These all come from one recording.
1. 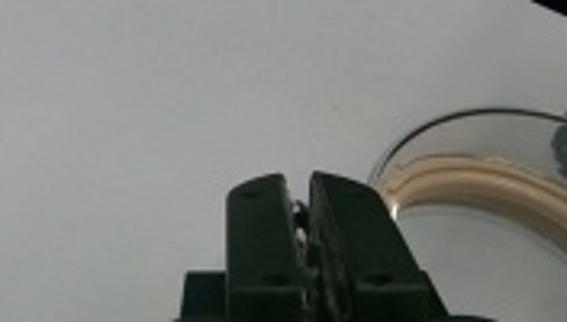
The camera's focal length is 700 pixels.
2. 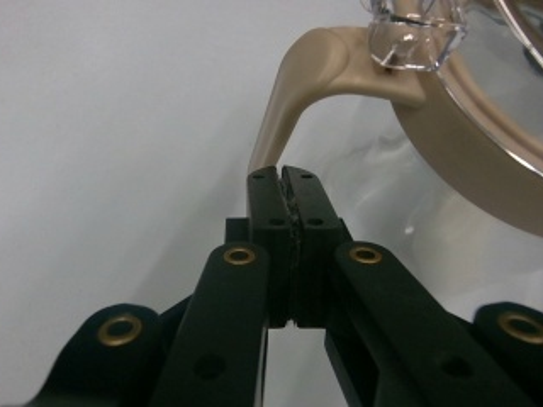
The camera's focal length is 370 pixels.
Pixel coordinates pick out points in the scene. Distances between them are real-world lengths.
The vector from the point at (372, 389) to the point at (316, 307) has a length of 22 millimetres.
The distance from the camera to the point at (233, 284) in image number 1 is 85 millimetres.
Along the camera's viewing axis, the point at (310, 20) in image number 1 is 389 millimetres out.
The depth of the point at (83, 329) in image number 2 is 59 millimetres.
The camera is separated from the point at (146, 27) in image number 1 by 345 millimetres.
